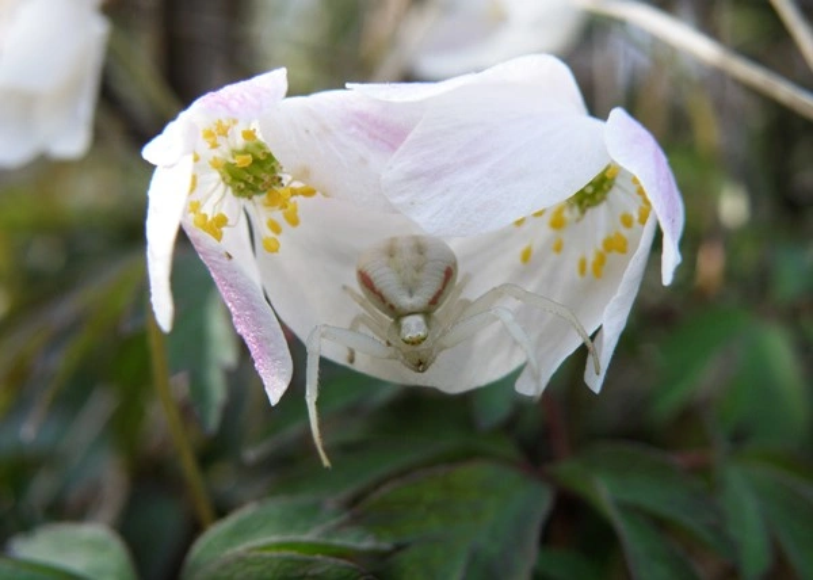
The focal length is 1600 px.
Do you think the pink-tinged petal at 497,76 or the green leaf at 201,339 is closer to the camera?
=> The pink-tinged petal is the nearer one.
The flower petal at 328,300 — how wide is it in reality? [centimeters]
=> About 1.0 centimeters, judging by the image.
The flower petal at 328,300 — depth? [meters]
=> Roughly 0.104 meters from the viewpoint.
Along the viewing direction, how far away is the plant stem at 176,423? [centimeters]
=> It's about 11.2 centimeters away.
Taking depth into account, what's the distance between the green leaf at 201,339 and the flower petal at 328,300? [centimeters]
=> Just about 1.6 centimeters.
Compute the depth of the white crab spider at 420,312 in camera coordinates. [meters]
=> 0.097 meters or so.
